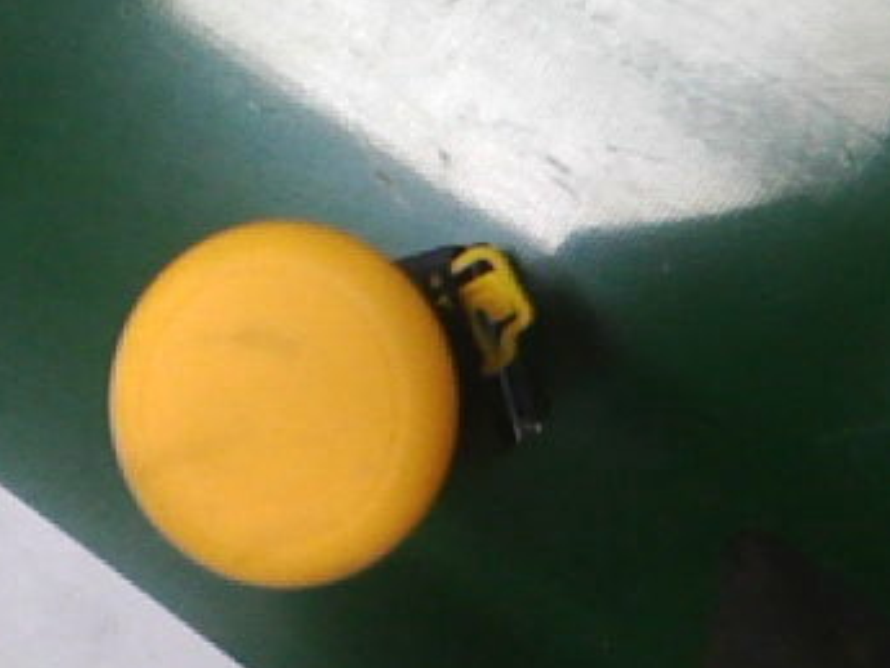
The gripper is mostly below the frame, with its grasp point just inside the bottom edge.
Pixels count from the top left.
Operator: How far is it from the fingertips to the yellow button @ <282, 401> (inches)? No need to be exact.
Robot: 1
